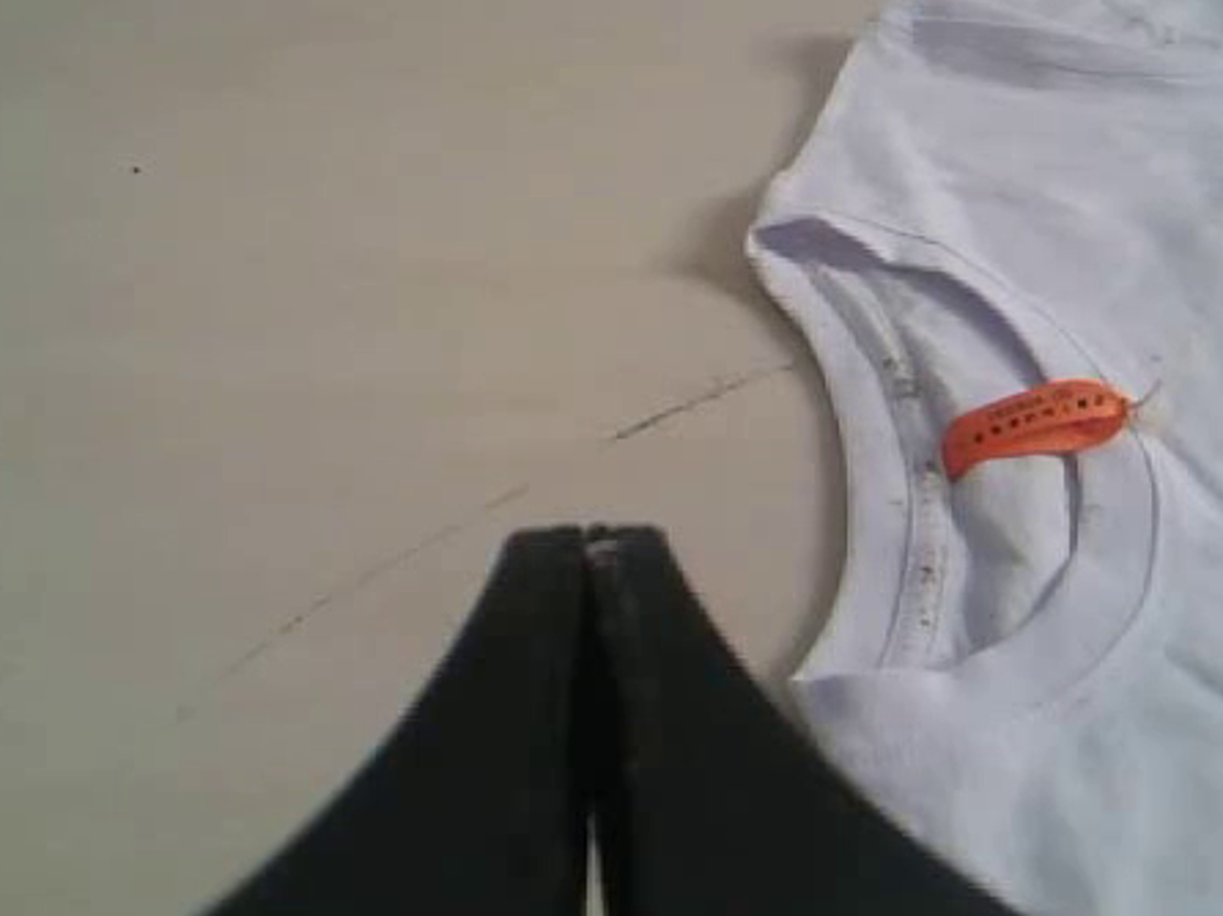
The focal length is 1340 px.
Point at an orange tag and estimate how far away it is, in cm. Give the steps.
Pixel: (1057, 418)
Edges: (945, 443), (1127, 403)
Size in the image = √((1127 − 945)² + (443 − 403)²) = 186 px
Real size ≈ 4.9 cm
Depth = focal length × real size ÷ size in the image = 1340 × 4.9 ÷ 186 = 35.3 cm
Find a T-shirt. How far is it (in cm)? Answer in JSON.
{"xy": [1136, 673], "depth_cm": 31.0}
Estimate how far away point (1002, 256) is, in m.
0.438
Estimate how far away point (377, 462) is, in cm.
37.8
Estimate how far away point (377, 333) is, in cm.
42.7
